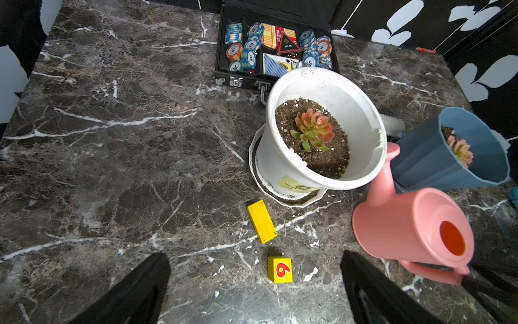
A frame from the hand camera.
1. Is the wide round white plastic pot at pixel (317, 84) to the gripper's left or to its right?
Right
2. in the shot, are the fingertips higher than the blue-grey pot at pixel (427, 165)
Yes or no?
No
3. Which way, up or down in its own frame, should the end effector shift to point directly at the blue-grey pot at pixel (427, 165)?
Down
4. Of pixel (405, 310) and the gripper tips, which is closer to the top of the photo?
The gripper tips
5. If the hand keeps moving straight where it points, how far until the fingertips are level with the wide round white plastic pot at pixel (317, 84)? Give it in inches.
9.1 in
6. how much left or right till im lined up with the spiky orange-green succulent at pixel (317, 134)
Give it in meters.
Right 0.089 m
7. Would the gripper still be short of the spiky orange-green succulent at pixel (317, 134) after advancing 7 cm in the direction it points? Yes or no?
Yes
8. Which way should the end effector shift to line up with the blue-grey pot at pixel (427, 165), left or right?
Right
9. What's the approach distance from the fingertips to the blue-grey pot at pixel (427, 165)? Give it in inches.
8.4 in
